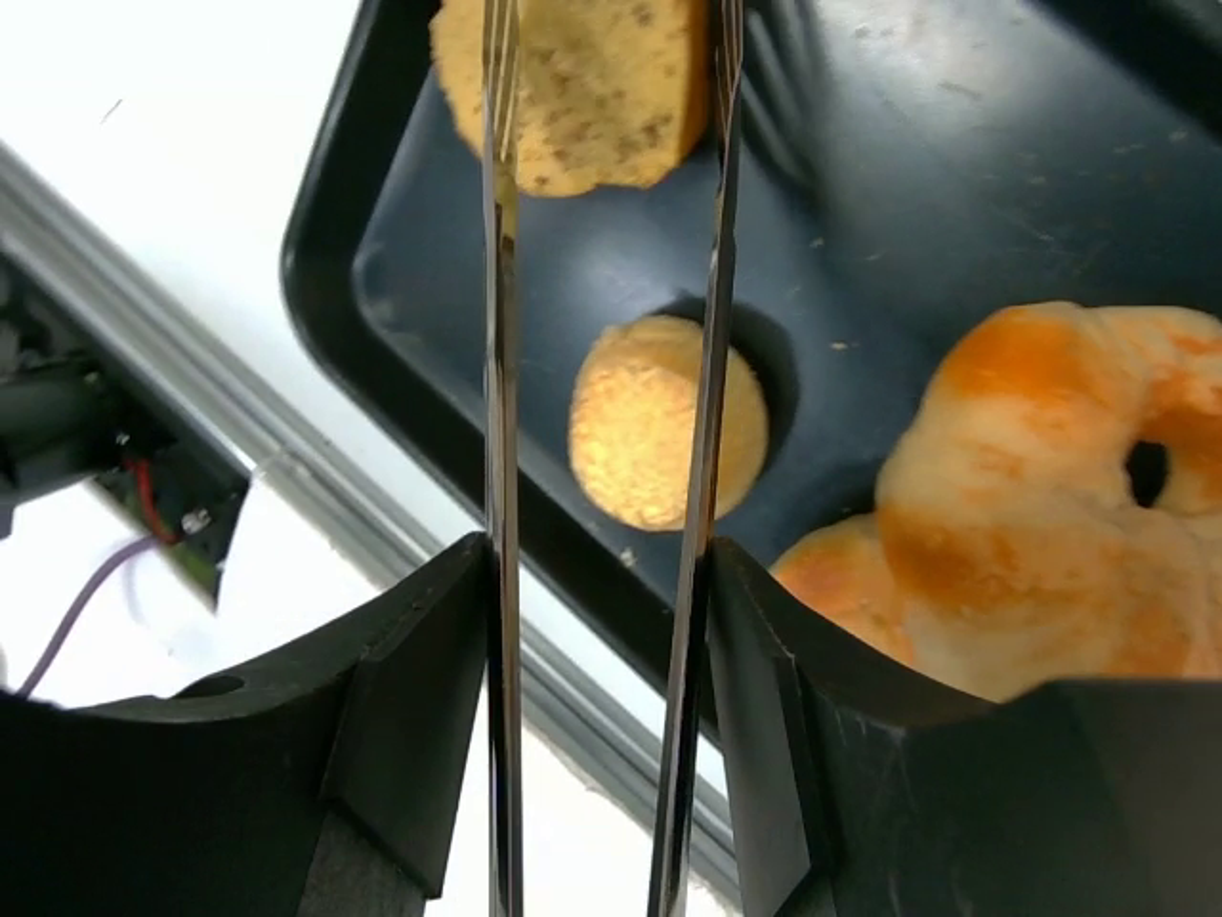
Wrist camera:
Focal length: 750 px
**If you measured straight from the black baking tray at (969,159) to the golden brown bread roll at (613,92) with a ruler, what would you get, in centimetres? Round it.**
Approximately 9 cm

